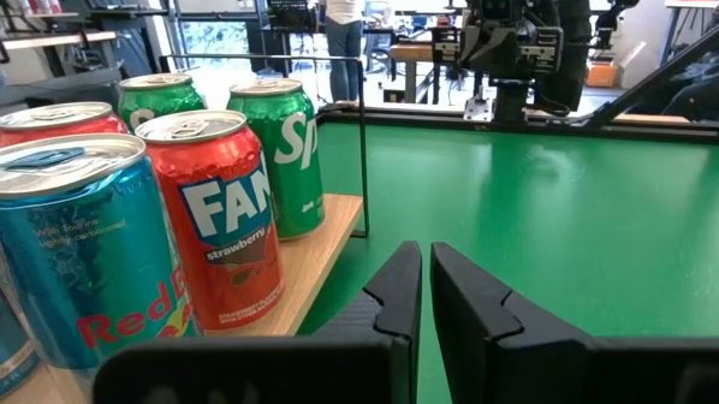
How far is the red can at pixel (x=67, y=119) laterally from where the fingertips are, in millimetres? left by 196 millimetres
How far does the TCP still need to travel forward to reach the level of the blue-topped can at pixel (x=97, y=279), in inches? 0.7 inches
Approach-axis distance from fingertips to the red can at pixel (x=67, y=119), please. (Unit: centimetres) 12.6 centimetres
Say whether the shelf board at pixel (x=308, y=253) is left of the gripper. yes
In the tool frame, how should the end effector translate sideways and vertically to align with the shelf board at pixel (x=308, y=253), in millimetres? left by 76 millimetres, down by 101 millimetres
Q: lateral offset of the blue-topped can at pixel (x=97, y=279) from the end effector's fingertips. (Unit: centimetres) left by 11.0 centimetres
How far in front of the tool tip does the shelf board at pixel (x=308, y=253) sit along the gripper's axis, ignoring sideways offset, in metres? 0.186 metres
